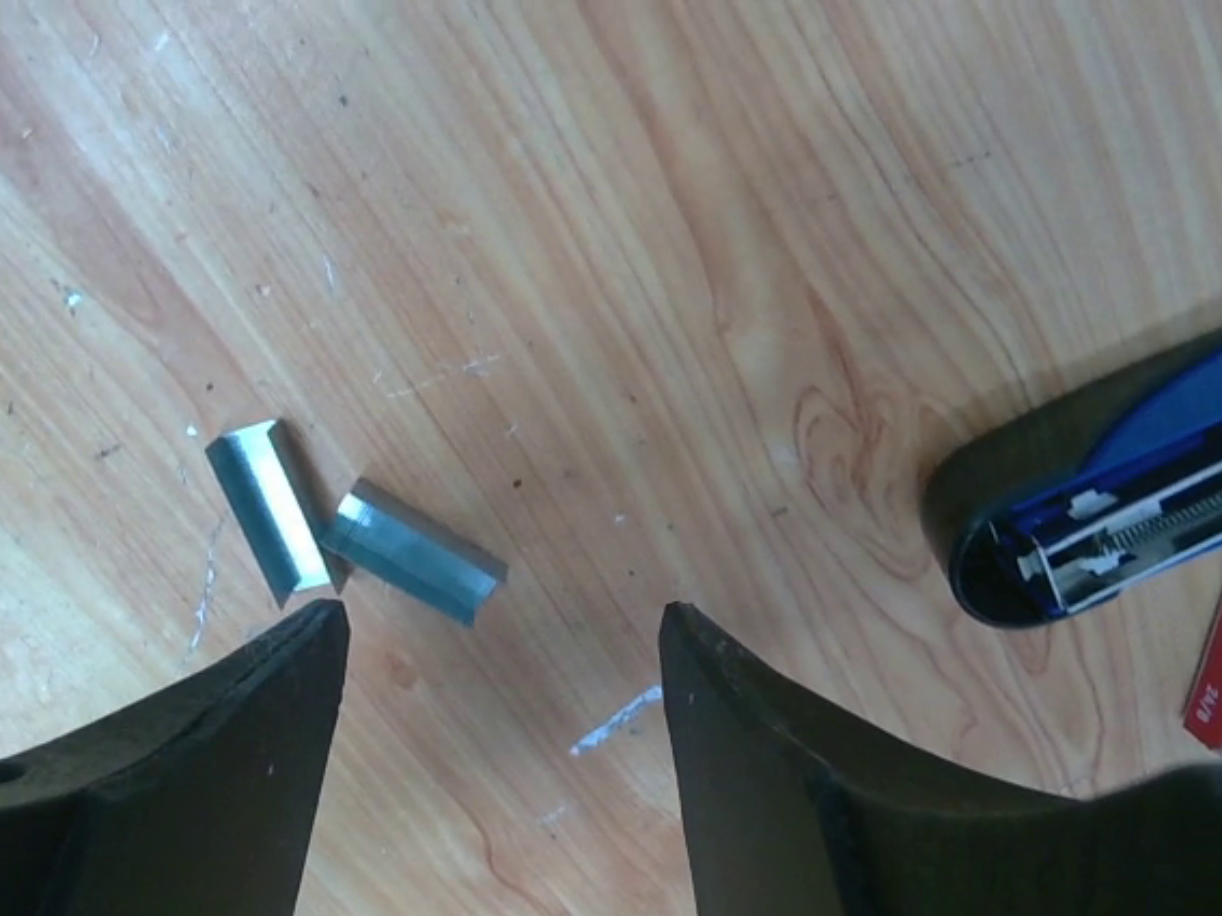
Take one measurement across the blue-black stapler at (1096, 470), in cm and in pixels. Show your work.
Real span ≈ 3.4 cm
Opposite edges: (1062, 396), (1145, 576)
Span in the image = √((1145 − 1062)² + (576 − 396)²) = 198 px
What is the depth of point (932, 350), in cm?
14.7
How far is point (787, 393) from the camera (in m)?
0.151
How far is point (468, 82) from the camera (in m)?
0.131
